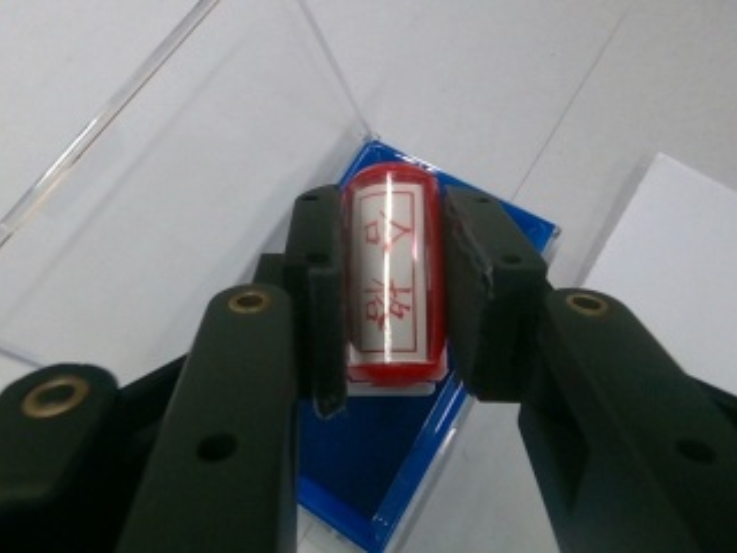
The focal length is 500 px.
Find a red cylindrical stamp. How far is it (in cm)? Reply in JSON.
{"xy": [392, 197], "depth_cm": 10.7}
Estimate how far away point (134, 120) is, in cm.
24.0
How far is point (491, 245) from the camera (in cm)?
8.8
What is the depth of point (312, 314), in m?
0.085
